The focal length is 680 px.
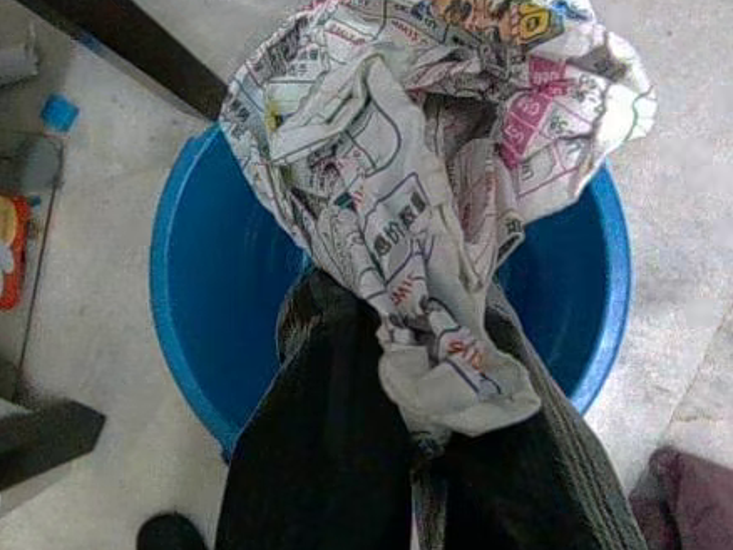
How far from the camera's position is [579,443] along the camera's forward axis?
0.06 m

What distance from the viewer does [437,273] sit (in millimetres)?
68

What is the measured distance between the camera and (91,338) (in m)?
0.65

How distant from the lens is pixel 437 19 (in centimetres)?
8.0

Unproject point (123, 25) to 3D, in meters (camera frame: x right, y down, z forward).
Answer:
(-0.159, -0.163, 0.431)

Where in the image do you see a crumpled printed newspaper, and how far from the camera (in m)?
(422, 131), 0.073 m

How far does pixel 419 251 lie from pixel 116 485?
661 millimetres

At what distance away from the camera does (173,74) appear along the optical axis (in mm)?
527

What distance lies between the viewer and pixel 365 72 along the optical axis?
3.03 inches

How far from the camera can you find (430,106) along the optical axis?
0.08 metres

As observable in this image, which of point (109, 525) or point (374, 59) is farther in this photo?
point (109, 525)

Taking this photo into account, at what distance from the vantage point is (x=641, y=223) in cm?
60.2

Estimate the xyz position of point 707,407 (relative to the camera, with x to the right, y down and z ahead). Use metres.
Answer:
(0.289, 0.112, 0.597)

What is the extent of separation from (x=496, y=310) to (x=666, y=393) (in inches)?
23.25

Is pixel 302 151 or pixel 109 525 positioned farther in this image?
pixel 109 525

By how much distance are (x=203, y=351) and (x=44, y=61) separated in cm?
41.8

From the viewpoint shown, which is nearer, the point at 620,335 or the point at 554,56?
the point at 554,56

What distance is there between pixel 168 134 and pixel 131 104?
0.160ft
